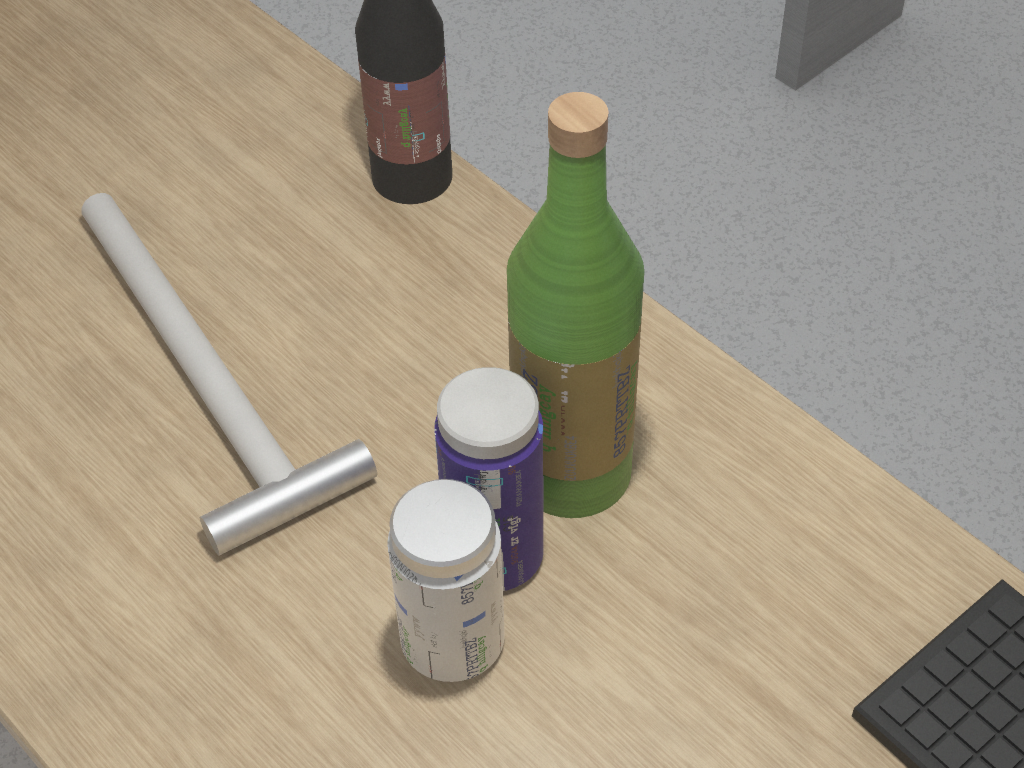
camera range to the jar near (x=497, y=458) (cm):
90.2
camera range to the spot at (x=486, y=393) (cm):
91.0
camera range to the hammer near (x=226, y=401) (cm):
106.9
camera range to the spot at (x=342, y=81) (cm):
130.1
